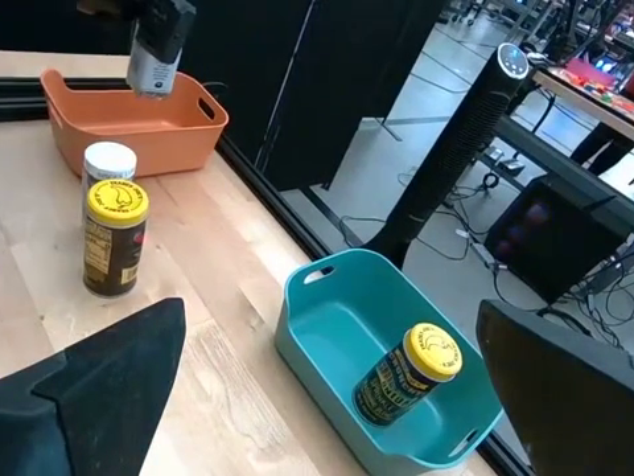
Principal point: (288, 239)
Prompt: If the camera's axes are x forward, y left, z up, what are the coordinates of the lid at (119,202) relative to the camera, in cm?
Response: (35.1, 14.1, 3.1)

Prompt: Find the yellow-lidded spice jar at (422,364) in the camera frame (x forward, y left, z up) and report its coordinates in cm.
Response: (33.8, -10.4, -9.8)

